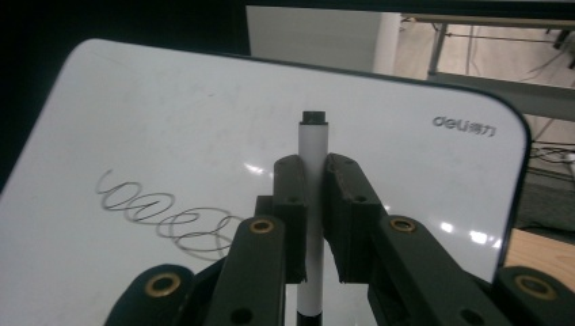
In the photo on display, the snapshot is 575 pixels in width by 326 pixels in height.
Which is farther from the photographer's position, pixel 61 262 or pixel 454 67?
pixel 454 67

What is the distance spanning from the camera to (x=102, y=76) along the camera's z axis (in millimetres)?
279

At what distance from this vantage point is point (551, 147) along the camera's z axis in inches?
60.58

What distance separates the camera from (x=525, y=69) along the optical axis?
186.0 cm

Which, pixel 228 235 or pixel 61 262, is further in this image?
pixel 61 262

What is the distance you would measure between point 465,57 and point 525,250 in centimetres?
198.0

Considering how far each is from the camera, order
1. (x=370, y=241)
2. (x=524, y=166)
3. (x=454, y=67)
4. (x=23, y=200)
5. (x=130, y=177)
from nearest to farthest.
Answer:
(x=370, y=241) < (x=524, y=166) < (x=130, y=177) < (x=23, y=200) < (x=454, y=67)

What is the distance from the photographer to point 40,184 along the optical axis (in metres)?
0.269

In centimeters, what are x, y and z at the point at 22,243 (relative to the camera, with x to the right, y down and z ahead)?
(-23.0, 7.0, 25.5)

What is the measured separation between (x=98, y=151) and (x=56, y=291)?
0.113 m

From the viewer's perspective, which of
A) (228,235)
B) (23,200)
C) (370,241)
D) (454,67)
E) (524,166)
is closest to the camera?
(370,241)

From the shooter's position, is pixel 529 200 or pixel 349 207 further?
pixel 529 200

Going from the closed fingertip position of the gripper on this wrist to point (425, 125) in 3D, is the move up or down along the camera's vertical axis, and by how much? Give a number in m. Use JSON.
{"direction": "up", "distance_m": 0.028}

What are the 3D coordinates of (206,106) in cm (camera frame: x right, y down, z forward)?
(-6.1, -4.3, 22.5)

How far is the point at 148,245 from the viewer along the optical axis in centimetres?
20.9

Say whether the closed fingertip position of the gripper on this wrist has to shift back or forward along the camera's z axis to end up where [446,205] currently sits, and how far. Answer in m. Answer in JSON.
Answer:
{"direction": "forward", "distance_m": 0.041}

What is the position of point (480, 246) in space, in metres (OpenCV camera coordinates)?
(0.095, 0.041, 0.143)

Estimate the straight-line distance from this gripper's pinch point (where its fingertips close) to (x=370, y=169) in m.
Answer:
0.071

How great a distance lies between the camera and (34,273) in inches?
9.43

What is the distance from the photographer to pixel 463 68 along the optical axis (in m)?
1.858

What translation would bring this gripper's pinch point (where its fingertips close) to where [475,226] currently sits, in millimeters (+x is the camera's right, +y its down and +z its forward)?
(85, 25, 34)

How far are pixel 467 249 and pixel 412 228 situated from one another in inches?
3.86

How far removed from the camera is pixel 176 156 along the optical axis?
22.2cm

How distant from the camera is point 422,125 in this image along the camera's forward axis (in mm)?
167

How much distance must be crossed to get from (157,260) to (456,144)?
0.201m

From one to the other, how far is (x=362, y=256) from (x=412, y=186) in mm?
96

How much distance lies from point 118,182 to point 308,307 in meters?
0.188
